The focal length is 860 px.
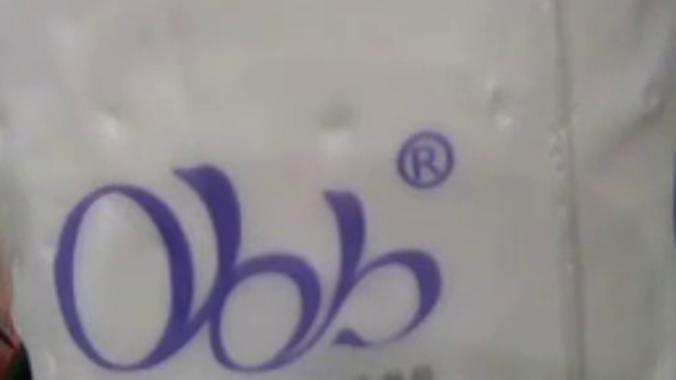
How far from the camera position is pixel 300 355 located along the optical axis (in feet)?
0.224

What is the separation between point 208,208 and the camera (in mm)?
67

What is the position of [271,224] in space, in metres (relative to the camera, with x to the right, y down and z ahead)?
(-0.005, 0.003, 0.067)

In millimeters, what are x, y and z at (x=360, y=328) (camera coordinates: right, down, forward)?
(2, 11, 69)

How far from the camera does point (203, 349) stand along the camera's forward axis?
0.069m

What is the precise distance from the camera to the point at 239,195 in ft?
0.220

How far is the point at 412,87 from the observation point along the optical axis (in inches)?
2.62

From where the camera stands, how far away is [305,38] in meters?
0.065

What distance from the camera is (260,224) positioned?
67 millimetres

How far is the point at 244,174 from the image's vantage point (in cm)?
6.7

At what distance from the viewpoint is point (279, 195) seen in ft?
0.220
